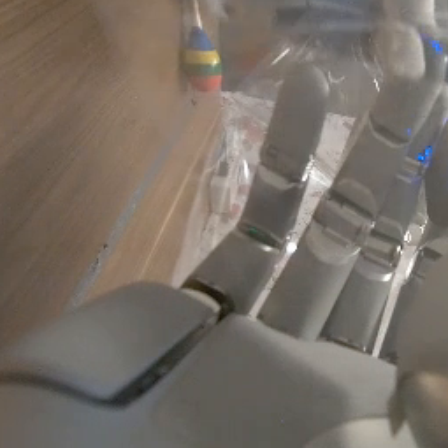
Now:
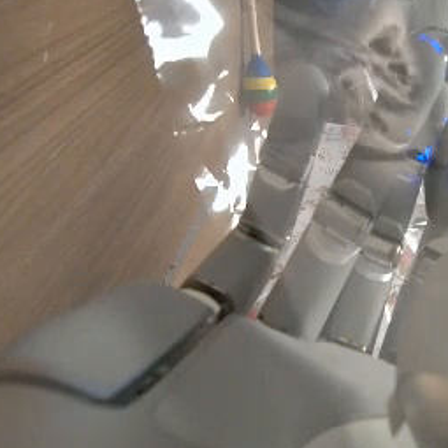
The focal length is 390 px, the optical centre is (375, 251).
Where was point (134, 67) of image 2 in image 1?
[52, 29]
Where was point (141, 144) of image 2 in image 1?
[64, 114]
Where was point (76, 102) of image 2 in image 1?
out of view
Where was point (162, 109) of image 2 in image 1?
[88, 78]
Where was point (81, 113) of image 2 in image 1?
out of view
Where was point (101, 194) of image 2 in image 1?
[16, 164]
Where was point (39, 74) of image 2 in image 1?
out of view
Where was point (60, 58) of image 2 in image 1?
out of view
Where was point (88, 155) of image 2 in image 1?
out of view
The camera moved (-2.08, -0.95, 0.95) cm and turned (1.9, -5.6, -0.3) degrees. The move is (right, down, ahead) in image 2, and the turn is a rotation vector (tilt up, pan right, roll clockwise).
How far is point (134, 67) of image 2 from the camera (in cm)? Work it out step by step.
Same point in image 1: (52, 29)
Lens distortion: small, but non-square pixels can throw off triangulation
Depth by eye ≈ 33.0 cm
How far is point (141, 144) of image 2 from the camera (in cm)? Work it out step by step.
Same point in image 1: (64, 114)
Lens distortion: small, but non-square pixels can throw off triangulation
Depth by eye ≈ 35.4 cm
